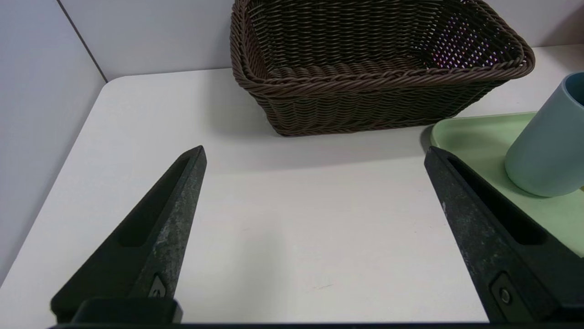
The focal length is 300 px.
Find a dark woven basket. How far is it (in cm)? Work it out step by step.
Location: (365, 105)
Endpoints: (232, 68), (534, 68)
Span in the image = 534 − 232 = 302 px
True span ≈ 28.1 cm
Depth = focal length × true span ÷ span in the image = 300 × 28.1 ÷ 302 = 27.9 cm
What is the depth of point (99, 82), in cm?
42.8
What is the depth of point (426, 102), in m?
0.309
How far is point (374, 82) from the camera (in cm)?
25.8
